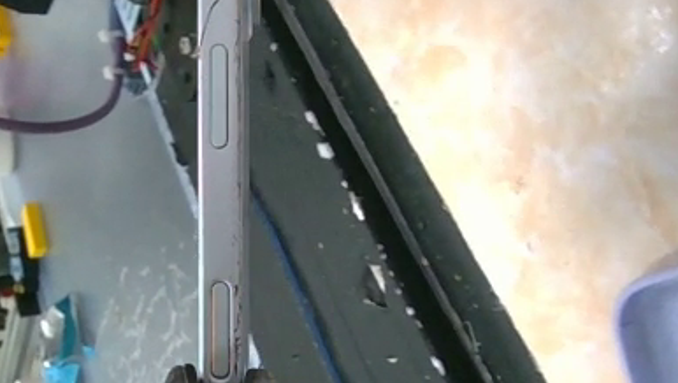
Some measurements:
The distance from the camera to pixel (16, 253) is 0.766 meters.
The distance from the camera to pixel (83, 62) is 0.601 meters.
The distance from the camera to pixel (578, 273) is 0.240 meters.
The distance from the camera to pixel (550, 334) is 0.250 meters.
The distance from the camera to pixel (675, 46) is 0.213 meters.
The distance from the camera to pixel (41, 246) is 0.723 meters.
